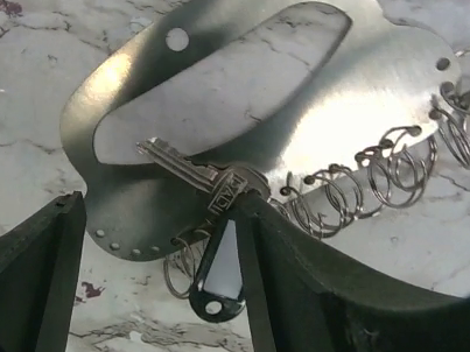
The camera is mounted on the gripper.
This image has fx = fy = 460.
Which way is the silver metal plate at x=380, y=75, left or right of the gripper jaws?
=> right
In which lateral direction, left or right, does the silver key at x=225, y=183 sit relative to the gripper?
=> right
